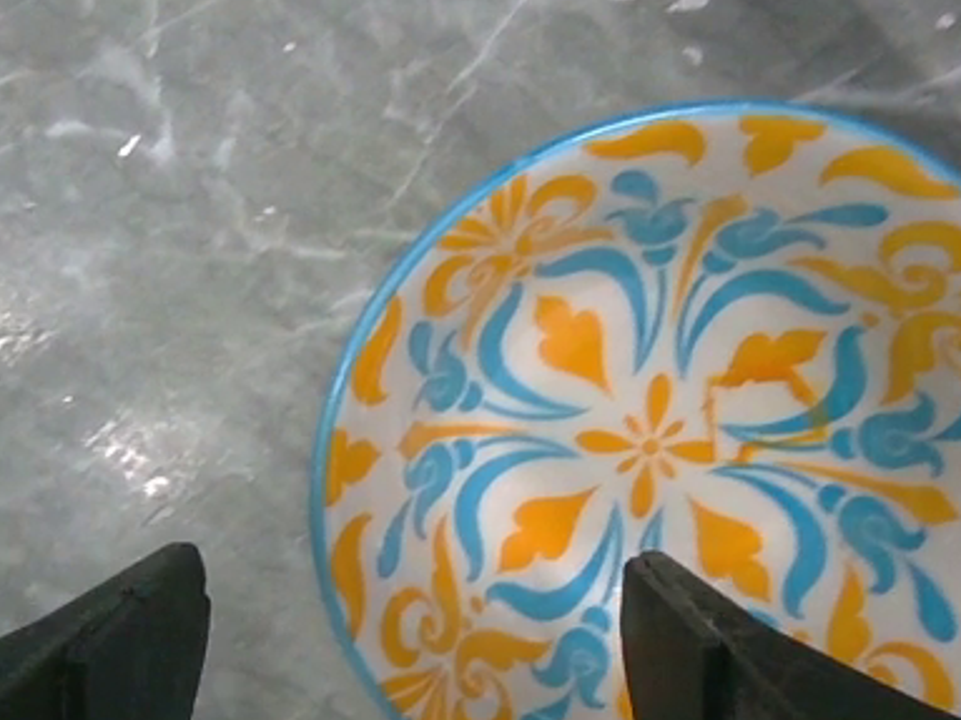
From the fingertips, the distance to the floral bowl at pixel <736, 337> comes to 7.9 cm.
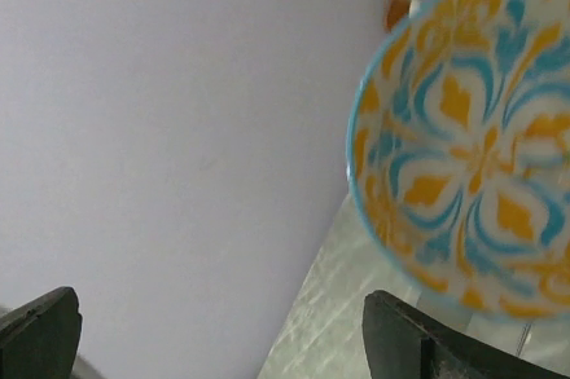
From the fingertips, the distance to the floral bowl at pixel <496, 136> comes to 12.1 cm.
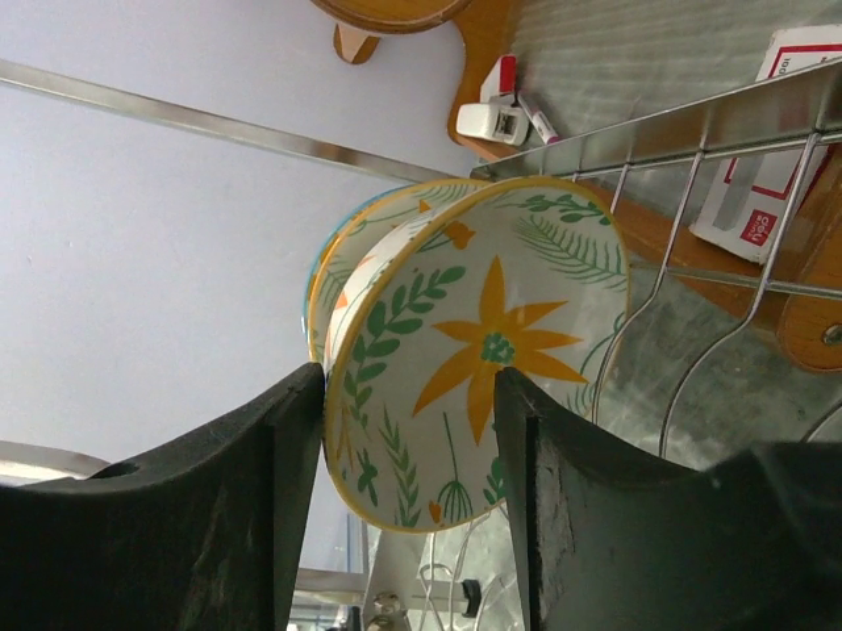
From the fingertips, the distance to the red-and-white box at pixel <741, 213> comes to 11.7 cm.
